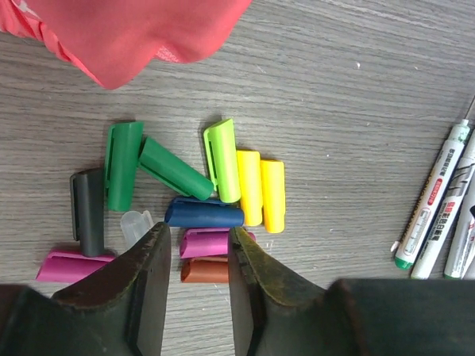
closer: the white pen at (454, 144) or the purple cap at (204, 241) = purple cap
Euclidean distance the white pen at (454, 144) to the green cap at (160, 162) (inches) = 8
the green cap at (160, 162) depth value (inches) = 6
